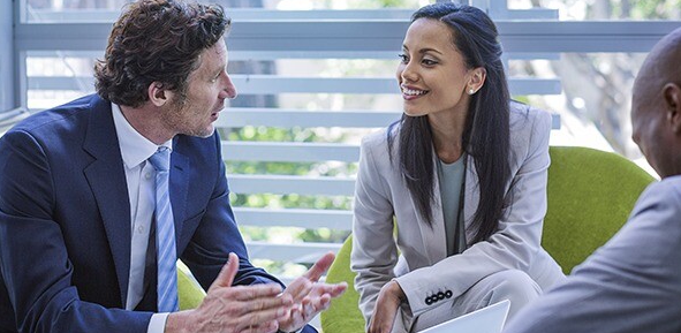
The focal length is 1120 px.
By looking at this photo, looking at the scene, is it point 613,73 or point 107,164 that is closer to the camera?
point 107,164

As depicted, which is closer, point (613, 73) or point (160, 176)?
point (160, 176)

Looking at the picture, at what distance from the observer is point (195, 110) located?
2.43m

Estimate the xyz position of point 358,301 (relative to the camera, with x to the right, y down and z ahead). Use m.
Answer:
(0.05, 0.34, 2.84)

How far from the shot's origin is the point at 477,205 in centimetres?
275

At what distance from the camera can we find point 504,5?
3469mm

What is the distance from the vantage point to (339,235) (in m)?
3.70

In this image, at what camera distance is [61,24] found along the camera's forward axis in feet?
12.0

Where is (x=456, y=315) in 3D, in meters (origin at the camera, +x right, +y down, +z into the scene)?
(0.27, 0.35, 2.65)

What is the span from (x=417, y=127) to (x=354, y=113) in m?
0.83

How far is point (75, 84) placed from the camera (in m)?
3.75

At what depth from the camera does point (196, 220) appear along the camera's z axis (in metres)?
2.49

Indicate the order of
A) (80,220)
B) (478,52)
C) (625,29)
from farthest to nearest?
(625,29) → (478,52) → (80,220)

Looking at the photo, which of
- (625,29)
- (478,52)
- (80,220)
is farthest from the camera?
(625,29)

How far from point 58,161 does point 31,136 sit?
0.24 feet

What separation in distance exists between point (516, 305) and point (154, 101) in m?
0.91

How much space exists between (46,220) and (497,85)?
47.9 inches

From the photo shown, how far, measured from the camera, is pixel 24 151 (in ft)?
7.25

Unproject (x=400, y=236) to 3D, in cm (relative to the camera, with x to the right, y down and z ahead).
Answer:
(15, 18, 280)

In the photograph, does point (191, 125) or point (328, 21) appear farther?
point (328, 21)

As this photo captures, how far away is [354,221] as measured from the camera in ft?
9.17

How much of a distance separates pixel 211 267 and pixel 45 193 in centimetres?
50

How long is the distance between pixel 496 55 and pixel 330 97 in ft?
2.94
